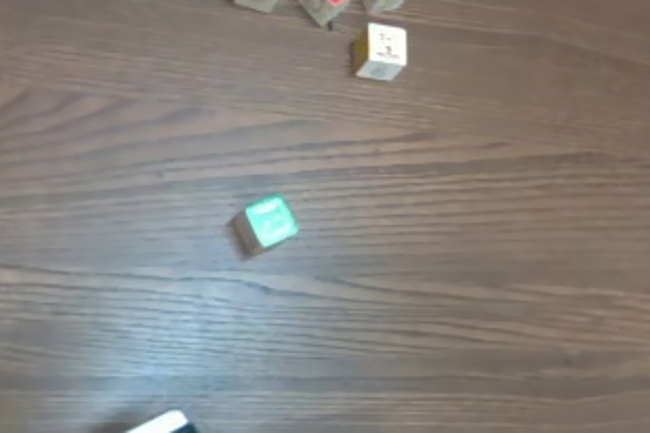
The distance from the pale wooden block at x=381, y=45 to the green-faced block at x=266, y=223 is 16.8 cm.
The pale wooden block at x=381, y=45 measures 3.9 cm across.
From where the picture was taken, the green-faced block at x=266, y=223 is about 46.1 cm away.
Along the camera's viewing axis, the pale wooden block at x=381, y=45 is 50.6 cm out.
